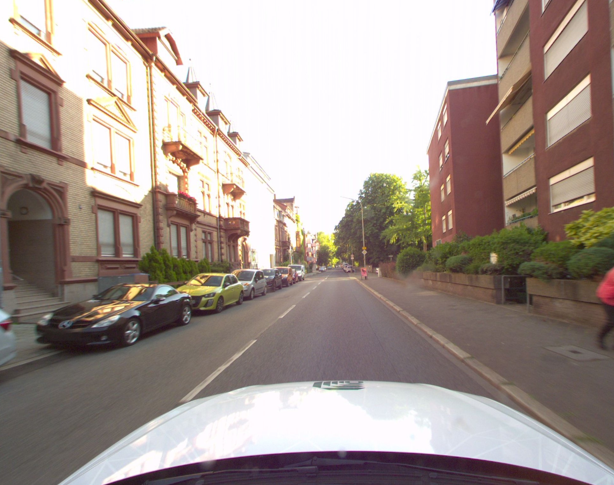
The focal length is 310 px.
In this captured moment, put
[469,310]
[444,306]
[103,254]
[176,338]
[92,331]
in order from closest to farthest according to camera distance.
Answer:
[92,331] < [176,338] < [469,310] < [444,306] < [103,254]

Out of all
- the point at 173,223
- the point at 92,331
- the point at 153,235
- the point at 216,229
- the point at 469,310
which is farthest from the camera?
the point at 216,229

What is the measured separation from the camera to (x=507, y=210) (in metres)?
17.3

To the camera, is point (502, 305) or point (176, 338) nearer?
point (176, 338)

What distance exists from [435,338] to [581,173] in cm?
956

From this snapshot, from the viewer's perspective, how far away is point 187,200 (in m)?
21.1

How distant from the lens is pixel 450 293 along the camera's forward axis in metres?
13.0

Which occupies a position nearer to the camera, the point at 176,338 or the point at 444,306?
the point at 176,338

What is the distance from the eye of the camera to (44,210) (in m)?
12.4

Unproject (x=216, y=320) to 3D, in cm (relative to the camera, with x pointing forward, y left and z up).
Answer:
(977, 277, -244)

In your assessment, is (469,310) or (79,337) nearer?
(79,337)

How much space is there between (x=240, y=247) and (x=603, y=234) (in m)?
29.2

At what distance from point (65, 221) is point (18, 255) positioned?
2.09m

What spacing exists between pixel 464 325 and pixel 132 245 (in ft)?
51.6

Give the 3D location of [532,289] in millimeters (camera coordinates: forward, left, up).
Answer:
(7246, -5731, -1175)

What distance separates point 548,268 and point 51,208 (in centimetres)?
1583

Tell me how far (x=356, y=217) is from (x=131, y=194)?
43241 millimetres

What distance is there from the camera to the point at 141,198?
17.1 meters

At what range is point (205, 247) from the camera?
24791 millimetres

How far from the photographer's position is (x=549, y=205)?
12.3 metres

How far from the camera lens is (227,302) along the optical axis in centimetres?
1270

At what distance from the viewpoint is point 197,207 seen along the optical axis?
77.0 ft

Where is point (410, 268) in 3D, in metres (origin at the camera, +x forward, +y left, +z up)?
(21.76, -7.59, -1.90)
